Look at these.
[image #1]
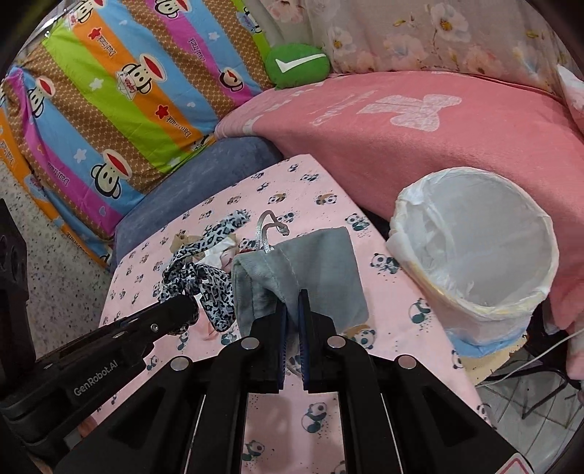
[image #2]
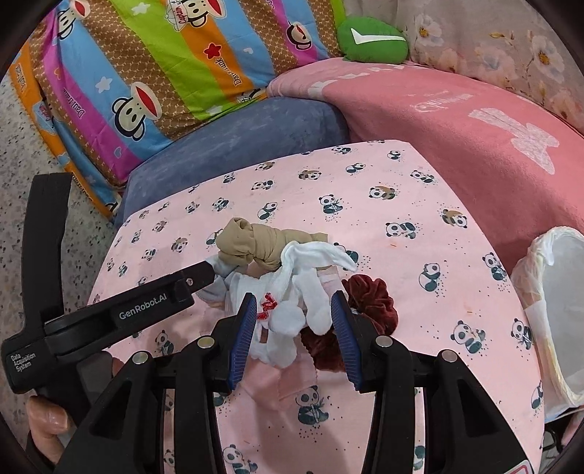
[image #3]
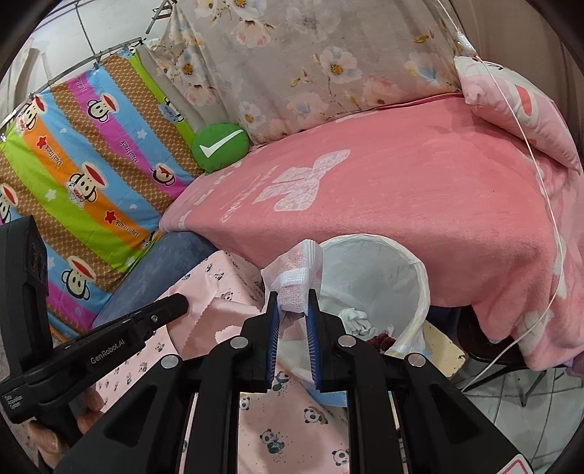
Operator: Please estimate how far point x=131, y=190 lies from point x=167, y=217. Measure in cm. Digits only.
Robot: 25
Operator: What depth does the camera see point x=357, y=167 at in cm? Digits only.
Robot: 48
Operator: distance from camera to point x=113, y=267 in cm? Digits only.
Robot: 87
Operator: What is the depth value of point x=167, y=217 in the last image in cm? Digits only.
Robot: 104
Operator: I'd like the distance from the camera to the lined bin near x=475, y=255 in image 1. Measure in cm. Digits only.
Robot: 34
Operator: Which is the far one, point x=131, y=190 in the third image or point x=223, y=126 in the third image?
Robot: point x=223, y=126 in the third image
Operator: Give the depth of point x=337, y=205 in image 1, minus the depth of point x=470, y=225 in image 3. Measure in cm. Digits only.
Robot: 9
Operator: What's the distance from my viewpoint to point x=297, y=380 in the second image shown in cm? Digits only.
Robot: 16
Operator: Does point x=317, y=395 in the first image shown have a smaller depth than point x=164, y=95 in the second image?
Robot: yes
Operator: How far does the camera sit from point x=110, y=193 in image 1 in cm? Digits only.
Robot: 72
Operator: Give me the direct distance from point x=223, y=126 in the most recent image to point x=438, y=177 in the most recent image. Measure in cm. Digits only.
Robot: 124
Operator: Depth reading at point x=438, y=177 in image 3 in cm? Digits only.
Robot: 33
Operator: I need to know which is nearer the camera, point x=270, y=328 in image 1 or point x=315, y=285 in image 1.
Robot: point x=270, y=328 in image 1
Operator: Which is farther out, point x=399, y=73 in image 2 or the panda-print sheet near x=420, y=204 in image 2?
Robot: point x=399, y=73 in image 2
